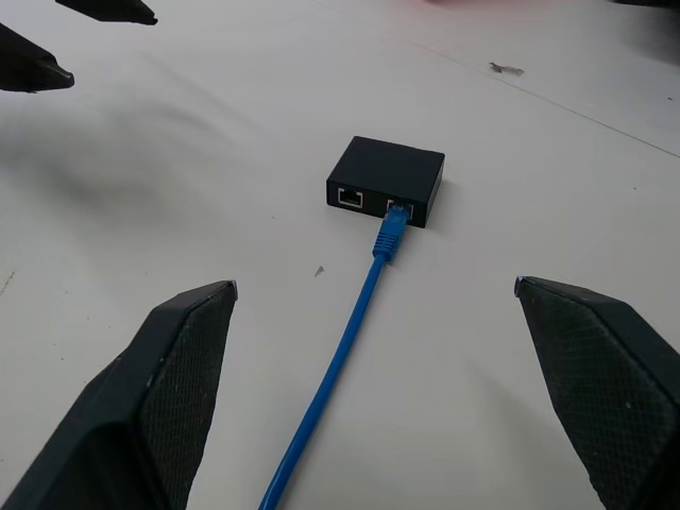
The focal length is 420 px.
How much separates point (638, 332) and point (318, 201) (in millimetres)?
178

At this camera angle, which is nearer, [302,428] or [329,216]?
[302,428]

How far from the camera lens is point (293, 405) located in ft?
0.498

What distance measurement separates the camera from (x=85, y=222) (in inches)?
8.68

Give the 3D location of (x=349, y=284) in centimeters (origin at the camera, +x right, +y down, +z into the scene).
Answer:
(0.7, 1.4, 19.2)

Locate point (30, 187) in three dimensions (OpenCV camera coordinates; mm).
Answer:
(-175, -38, 238)

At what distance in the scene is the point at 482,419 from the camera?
5.68 inches

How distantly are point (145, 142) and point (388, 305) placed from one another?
0.192m

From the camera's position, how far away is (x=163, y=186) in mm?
240

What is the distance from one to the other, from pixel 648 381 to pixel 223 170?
9.09 inches

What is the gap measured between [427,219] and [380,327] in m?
0.072

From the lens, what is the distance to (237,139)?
27.1cm

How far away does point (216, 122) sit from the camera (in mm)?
284

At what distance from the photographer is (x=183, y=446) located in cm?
6.9

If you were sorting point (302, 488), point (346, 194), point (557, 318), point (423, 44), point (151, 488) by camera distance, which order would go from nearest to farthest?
point (151, 488) → point (557, 318) → point (302, 488) → point (346, 194) → point (423, 44)

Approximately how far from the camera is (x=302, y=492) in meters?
0.133

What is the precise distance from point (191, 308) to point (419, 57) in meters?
0.345

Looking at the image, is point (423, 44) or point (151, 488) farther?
point (423, 44)

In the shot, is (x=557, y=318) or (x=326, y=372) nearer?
(x=557, y=318)

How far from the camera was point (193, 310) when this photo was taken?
77 millimetres

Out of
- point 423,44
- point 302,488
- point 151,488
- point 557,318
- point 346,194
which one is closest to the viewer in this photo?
point 151,488

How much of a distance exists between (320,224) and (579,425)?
0.521 ft

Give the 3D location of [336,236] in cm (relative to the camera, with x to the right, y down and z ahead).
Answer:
(0.1, -0.9, 21.3)
